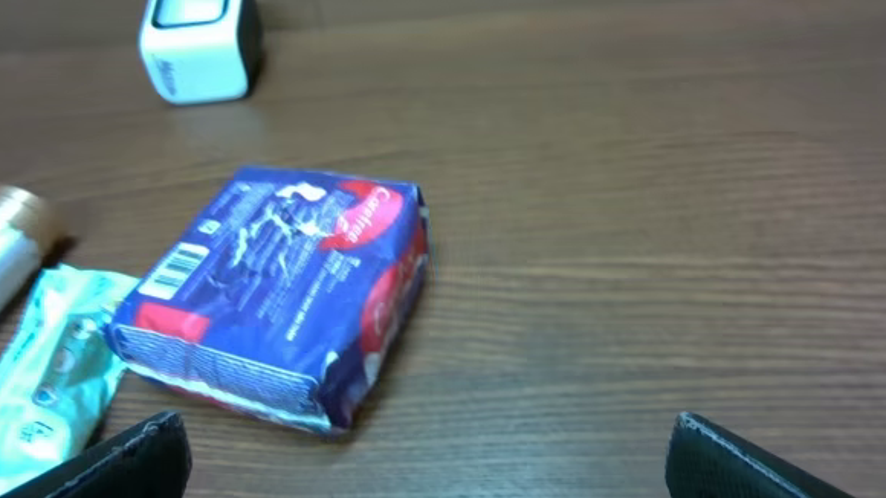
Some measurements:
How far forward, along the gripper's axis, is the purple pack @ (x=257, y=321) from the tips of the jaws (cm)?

10.9 cm

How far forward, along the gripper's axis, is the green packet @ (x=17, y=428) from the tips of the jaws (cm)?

9.5 cm

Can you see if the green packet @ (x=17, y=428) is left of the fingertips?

Yes

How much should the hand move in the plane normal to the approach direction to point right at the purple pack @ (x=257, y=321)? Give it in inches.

Left: 2.8 in; down: 1.6 in

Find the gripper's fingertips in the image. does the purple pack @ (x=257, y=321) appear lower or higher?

Higher

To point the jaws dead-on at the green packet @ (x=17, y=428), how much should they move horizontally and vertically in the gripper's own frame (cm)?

Left: 18.2 cm; down: 9.0 cm

